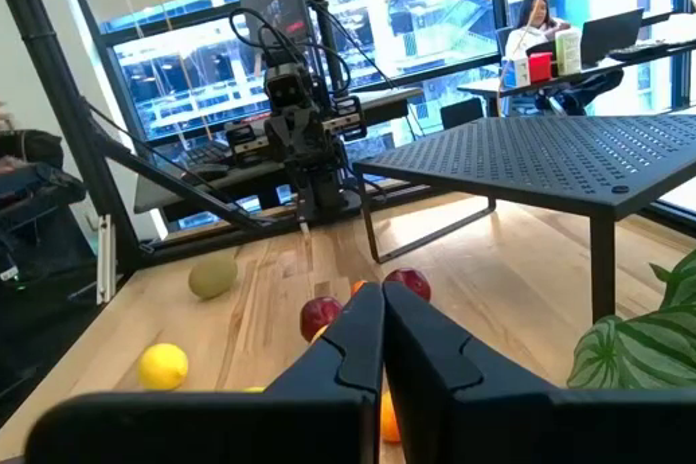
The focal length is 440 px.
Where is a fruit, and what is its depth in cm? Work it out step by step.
Location: (163, 369)
Endpoints: (139, 366), (187, 366)
Span in the image = 187 - 139 = 48 px
True span ~ 4.3 cm
Depth = focal length * true span / span in the image = 440 * 4.3 / 48 = 39.4 cm
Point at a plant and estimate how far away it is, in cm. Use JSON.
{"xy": [693, 344], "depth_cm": 20.0}
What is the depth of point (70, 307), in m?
0.712
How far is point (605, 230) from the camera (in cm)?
26.5
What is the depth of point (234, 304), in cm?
54.5
